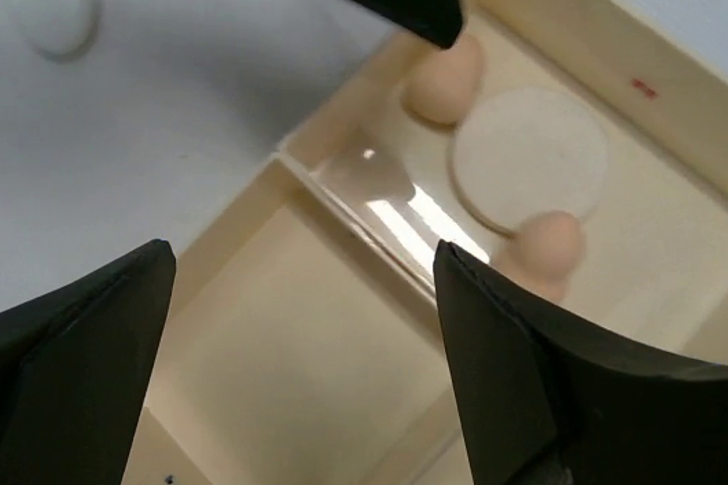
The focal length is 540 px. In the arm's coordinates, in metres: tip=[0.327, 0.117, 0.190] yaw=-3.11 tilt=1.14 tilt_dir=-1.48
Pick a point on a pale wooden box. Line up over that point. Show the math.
Pale wooden box: pixel (300, 400)
Spot straight below the gripper: (345, 294)
Offset right in the picture: about -0.026 m
Offset up in the picture: about -0.060 m
Picture right, in the arm's axes = (cos(yaw), sin(yaw)) = (cos(-3.11), sin(-3.11)) = (-1.000, -0.032)
Picture up, in the arm's axes = (-sin(yaw), cos(yaw)) = (0.032, -1.000)
Move = offset right * picture right + offset up * picture up = -0.026 * (-1.000, -0.032) + (-0.060) * (0.032, -1.000) = (0.024, 0.061) m
Target = tip + move = (0.327, 0.117) + (0.024, 0.061) = (0.351, 0.178) m
Distance to move = sqrt(0.024^2 + 0.061^2) = 0.066 m
Lined up to begin with (within 0.02 m)? 0.066 >= 0.02, so no
